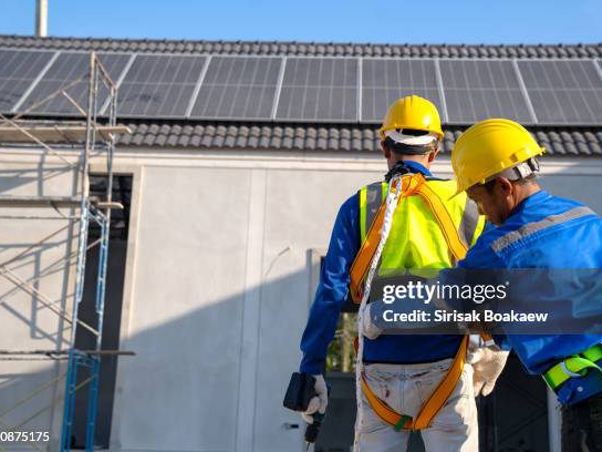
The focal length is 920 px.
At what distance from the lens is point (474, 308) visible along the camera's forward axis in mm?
3196

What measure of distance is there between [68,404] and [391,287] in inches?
285

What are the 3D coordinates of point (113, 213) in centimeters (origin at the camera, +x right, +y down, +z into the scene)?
(-284, -19, 1402)

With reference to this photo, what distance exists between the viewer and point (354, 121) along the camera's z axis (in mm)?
11346

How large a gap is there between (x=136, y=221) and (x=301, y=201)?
195 centimetres

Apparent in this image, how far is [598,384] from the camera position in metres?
2.66

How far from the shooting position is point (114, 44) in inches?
582

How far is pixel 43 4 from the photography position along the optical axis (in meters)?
20.1

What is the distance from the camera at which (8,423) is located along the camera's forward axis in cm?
1020

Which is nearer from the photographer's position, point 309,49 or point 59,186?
point 59,186

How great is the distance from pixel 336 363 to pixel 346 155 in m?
13.5

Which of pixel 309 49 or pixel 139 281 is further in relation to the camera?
pixel 309 49

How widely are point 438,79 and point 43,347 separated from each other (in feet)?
20.6

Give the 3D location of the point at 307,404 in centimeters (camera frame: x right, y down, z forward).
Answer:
(2, 73, 376)

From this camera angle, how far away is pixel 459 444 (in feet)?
11.7

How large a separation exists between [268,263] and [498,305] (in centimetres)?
773

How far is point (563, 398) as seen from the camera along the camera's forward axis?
2734mm

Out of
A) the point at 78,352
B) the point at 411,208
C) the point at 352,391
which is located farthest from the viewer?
the point at 352,391

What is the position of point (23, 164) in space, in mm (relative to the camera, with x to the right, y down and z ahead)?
(-3296, -730, 11005)

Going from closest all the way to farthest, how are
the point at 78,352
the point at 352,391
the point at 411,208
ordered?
the point at 411,208, the point at 78,352, the point at 352,391

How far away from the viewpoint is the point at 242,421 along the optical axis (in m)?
10.2

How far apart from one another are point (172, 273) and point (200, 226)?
0.64 metres

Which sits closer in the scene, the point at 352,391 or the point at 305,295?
the point at 305,295
